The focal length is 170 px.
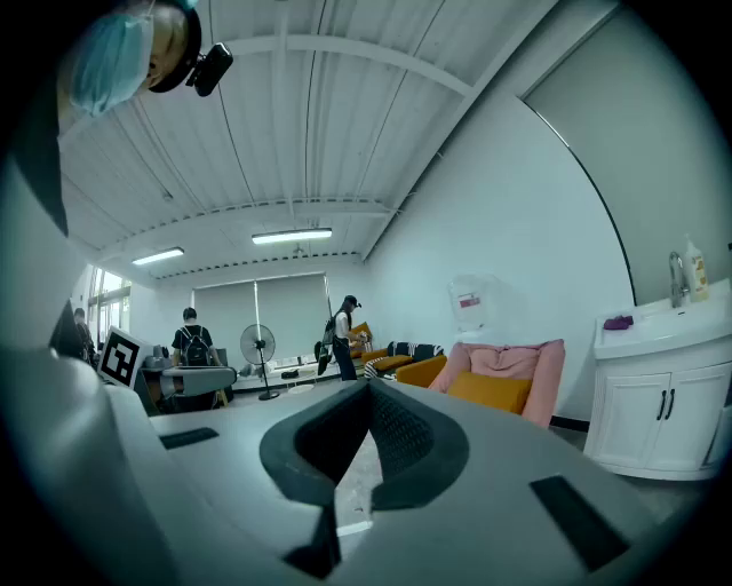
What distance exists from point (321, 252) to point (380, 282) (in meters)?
1.562

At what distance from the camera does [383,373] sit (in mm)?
2327

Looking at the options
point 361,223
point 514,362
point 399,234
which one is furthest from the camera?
point 361,223

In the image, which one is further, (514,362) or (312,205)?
(312,205)

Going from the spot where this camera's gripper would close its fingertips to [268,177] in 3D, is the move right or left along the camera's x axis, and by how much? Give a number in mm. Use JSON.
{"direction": "left", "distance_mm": 1209}

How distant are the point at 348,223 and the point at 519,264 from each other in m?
2.704

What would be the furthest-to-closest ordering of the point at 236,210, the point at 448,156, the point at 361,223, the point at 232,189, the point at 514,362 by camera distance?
the point at 361,223, the point at 236,210, the point at 232,189, the point at 448,156, the point at 514,362

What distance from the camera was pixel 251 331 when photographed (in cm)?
296.7

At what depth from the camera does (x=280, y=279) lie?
152.45 inches

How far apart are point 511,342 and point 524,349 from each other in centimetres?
75.5

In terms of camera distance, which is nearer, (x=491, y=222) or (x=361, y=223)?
(x=491, y=222)

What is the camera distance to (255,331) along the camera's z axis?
3.052 meters

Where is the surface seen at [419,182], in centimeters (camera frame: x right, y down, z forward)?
(68.7, -153.5, 206.7)

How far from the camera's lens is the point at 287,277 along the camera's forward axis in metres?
3.927

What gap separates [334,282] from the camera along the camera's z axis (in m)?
4.160

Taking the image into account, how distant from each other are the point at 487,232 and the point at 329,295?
347.9cm

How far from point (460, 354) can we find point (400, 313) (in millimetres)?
2094

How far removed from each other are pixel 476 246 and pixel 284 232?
2422 millimetres

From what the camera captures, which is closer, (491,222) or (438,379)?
(438,379)

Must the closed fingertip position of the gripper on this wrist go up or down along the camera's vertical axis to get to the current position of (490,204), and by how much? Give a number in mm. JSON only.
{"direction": "up", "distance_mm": 831}

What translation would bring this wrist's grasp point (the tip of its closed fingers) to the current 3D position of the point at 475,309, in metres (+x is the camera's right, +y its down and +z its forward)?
(0.867, 0.067, 1.159)

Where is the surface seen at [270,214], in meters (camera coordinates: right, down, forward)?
(-1.373, -1.119, 2.090)

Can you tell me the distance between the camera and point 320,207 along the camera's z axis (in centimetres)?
227.3

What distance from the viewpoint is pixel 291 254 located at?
376.5 cm

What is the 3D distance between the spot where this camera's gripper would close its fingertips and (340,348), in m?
2.361

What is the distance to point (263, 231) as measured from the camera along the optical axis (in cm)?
270.1

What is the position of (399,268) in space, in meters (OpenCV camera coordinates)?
(0.529, -0.452, 2.911)
